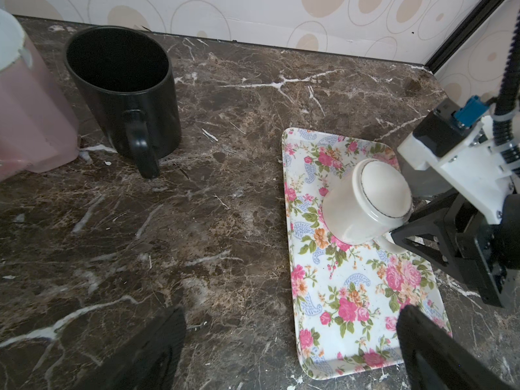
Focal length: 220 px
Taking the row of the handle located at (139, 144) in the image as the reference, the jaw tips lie below it.
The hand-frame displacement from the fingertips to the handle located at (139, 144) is 5 inches left, 2 inches up and 5 inches forward.
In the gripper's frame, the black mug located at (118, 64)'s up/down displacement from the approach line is 4 inches up.
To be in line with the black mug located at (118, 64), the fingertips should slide 7 inches left.
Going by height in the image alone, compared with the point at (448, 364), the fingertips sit higher.
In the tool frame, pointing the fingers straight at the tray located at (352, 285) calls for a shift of 3 inches right and 5 inches down.
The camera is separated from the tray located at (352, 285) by 11 inches.
